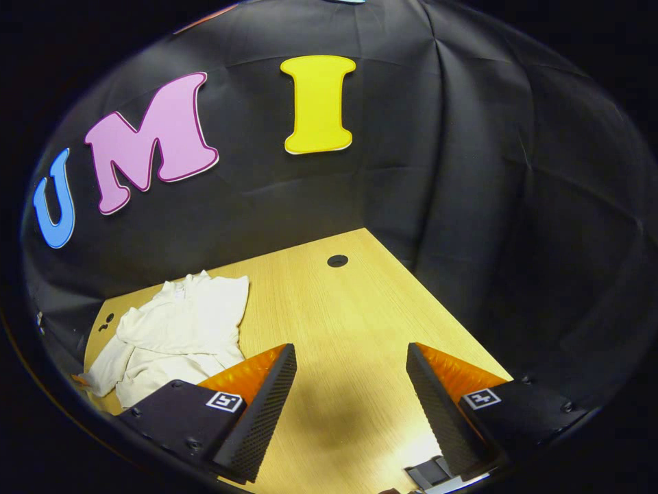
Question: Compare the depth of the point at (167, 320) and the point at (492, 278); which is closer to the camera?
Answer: the point at (167, 320)

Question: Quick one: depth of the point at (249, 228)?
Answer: 23 inches

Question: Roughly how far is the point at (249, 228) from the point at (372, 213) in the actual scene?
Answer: 15 inches

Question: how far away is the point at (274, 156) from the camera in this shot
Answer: 19 inches

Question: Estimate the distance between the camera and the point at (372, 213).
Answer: 27 inches

